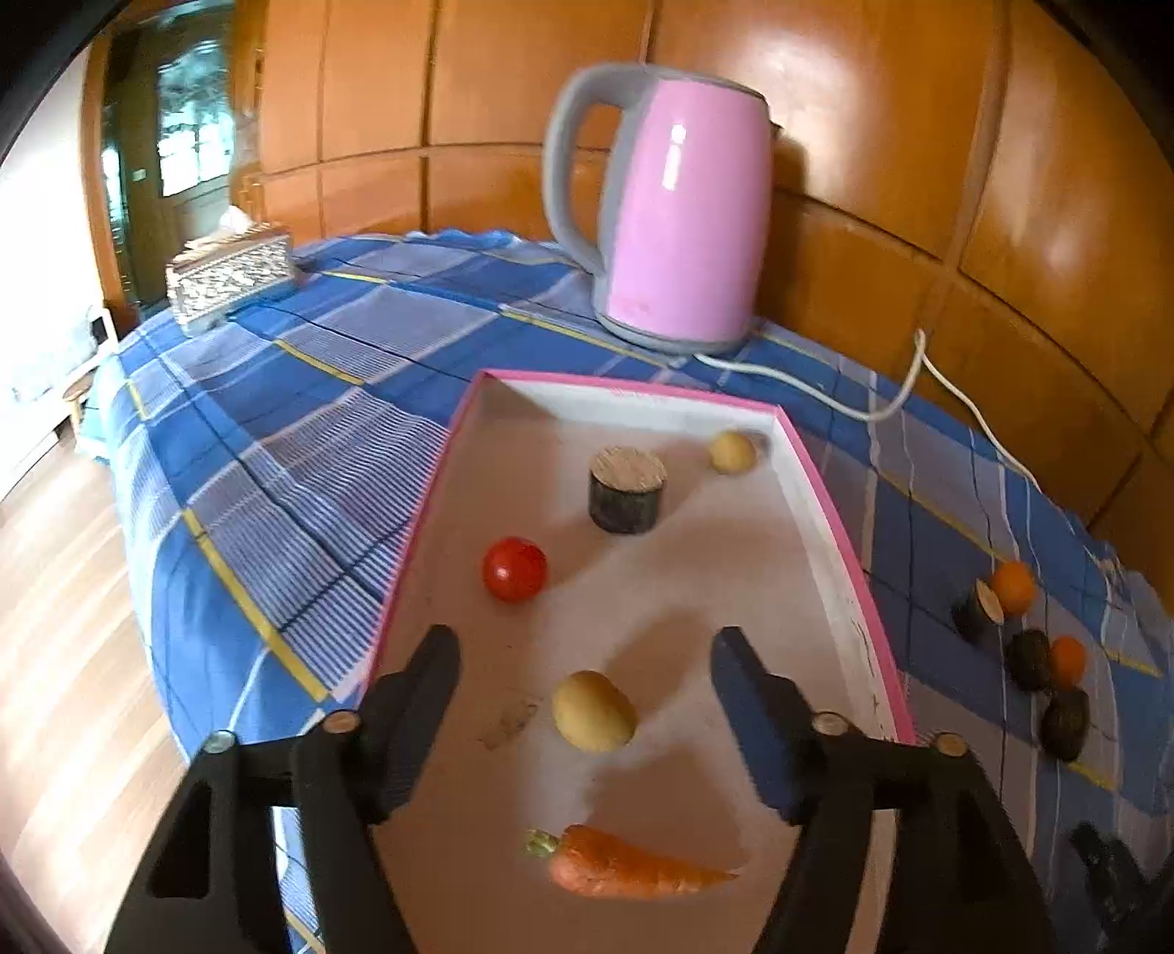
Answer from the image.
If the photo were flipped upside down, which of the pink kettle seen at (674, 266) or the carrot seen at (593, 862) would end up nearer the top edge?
the carrot
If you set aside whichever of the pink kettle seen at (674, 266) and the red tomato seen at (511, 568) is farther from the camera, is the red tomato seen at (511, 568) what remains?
yes
